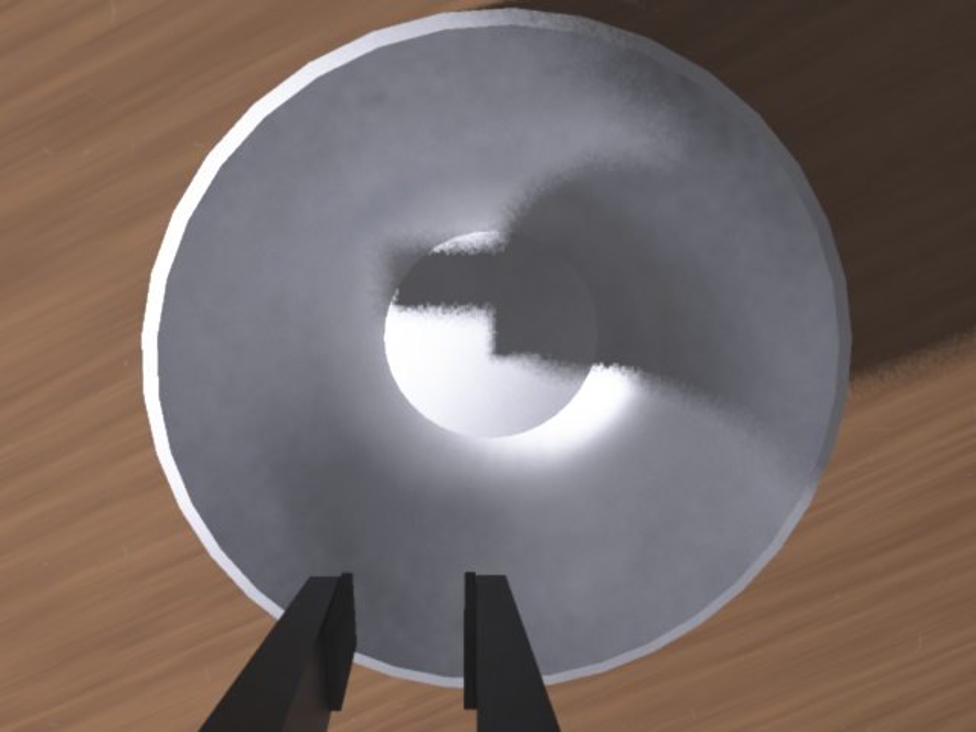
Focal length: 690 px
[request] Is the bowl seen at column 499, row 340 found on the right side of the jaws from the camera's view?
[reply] yep
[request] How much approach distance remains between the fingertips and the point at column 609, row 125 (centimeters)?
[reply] ~9.1 centimeters
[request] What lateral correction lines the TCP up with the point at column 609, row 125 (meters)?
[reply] 0.045 meters to the right
